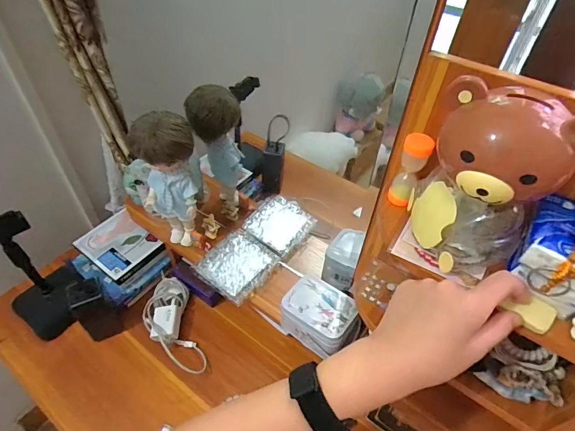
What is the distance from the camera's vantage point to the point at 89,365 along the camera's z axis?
662 millimetres

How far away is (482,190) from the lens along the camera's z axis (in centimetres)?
25.9

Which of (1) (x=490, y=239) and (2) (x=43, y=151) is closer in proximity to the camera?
(1) (x=490, y=239)

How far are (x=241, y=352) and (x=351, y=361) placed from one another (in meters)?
0.455

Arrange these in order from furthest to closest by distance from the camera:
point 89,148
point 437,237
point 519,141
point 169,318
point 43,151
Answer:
point 89,148 → point 43,151 → point 169,318 → point 437,237 → point 519,141

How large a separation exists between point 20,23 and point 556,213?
0.875 m

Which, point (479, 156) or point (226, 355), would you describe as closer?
point (479, 156)

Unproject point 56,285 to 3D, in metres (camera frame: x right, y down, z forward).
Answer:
(-0.470, 0.142, 0.747)

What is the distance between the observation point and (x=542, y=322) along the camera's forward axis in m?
0.294

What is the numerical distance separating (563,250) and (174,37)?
0.771m

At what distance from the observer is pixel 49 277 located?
29.12 inches

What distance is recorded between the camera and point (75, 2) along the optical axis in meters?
0.559

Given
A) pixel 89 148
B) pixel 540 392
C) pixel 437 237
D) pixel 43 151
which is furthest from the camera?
pixel 89 148

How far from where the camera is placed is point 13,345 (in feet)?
2.190

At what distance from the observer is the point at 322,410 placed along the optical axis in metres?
0.271

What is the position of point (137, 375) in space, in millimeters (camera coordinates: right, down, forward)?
(-265, 282, 647)

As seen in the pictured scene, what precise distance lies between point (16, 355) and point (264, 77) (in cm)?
84.8

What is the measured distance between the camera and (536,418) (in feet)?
1.255

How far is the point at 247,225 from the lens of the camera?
0.699m

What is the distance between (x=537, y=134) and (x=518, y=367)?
0.797 ft

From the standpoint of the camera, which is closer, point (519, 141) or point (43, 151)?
point (519, 141)

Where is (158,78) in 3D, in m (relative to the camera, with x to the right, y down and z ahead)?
(-0.263, -0.278, 0.756)

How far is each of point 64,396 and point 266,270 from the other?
0.405 meters
